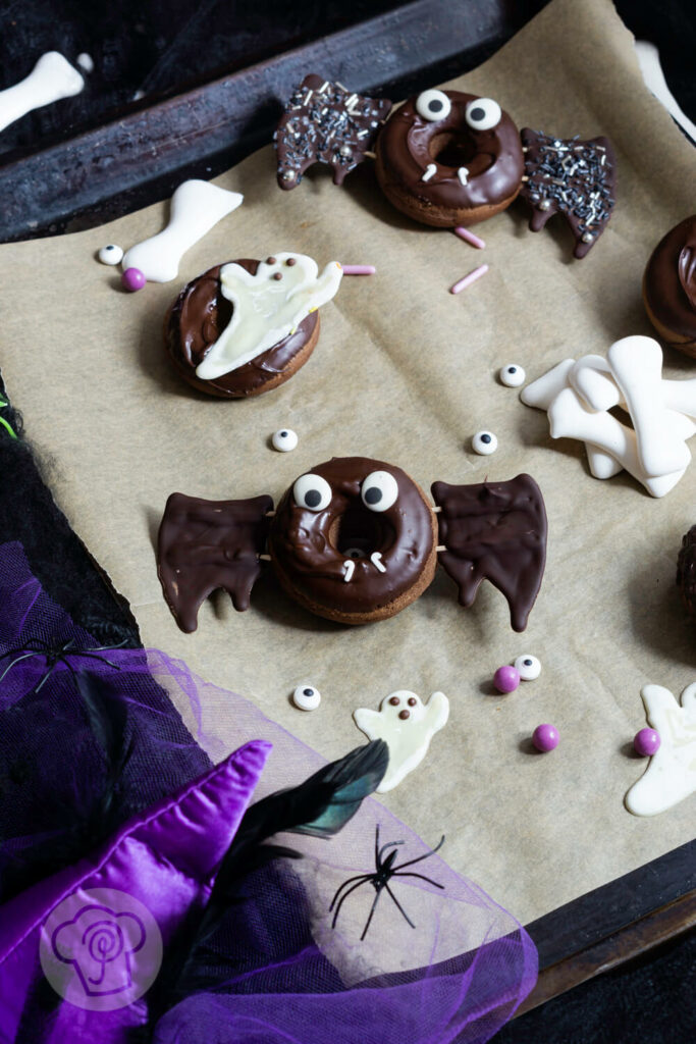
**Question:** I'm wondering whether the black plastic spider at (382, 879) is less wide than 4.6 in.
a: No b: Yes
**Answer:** b: Yes

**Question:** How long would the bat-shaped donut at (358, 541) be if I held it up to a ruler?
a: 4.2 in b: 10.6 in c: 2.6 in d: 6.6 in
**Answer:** d: 6.6 in

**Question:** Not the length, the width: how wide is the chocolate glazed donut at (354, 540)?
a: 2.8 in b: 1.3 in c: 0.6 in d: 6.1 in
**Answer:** a: 2.8 in

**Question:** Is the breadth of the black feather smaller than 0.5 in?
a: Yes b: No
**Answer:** b: No

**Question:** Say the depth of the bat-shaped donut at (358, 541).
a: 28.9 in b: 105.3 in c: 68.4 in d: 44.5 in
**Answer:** a: 28.9 in

